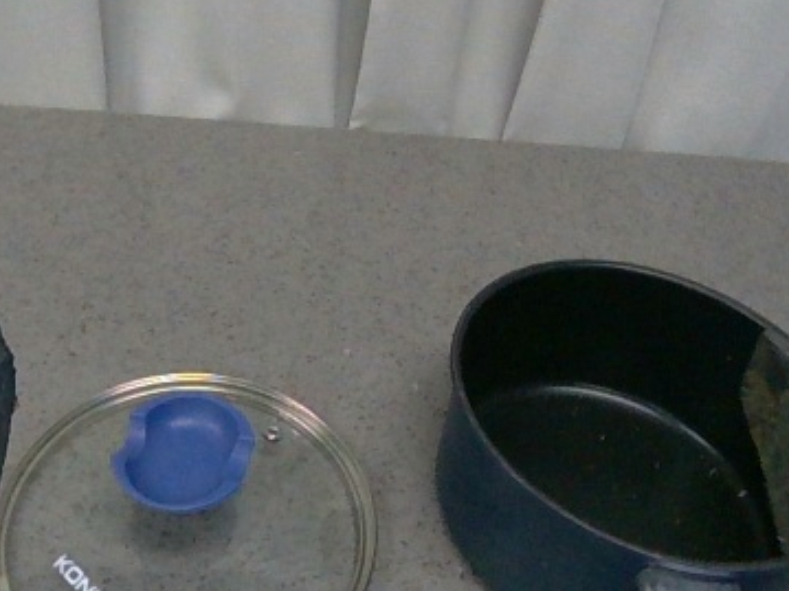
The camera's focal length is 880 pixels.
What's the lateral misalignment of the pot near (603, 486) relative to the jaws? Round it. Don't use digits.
Fourteen centimetres to the right.
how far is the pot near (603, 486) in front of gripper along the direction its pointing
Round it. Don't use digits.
Twenty-two centimetres.
